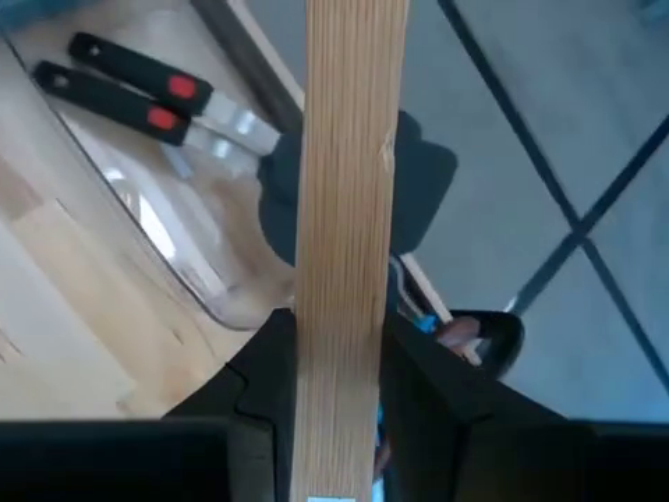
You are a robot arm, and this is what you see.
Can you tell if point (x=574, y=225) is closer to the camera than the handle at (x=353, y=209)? No
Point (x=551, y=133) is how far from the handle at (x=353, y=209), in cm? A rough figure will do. 212 cm
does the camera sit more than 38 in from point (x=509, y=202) Yes
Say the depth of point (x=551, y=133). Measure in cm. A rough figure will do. 195 cm
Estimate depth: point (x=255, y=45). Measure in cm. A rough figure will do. 39 cm
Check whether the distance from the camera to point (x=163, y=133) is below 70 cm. Yes
